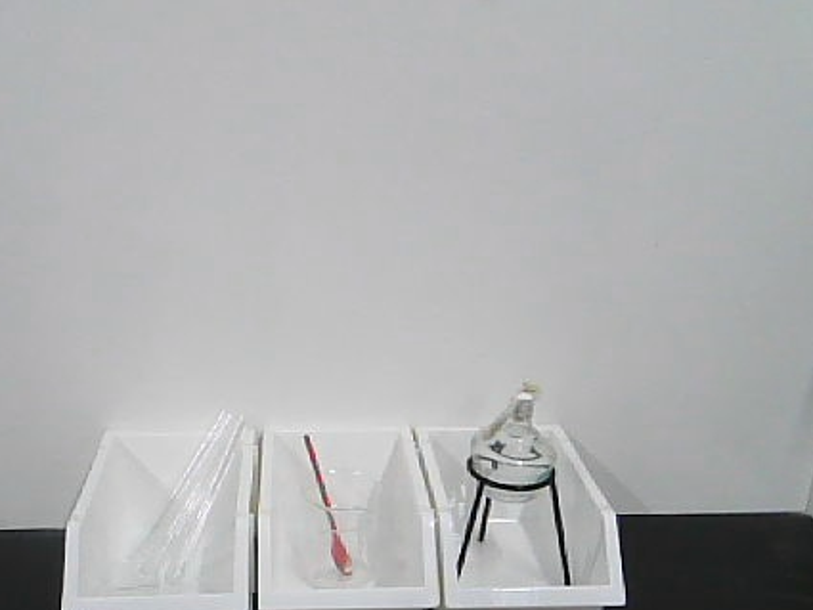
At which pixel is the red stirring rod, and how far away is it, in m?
(339, 547), 0.928 m
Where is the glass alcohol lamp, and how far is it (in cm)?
(513, 438), 85.1 cm
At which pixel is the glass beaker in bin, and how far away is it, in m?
(337, 536), 0.927 m
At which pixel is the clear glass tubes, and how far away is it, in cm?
(197, 500), 97.0 cm
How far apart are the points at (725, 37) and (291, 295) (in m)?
0.459
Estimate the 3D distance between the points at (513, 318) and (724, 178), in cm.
23.6
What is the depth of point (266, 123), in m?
0.857
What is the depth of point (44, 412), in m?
0.959
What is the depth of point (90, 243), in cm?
89.3
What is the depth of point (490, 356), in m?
0.956
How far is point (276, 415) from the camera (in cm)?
97.6
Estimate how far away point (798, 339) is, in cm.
96.9
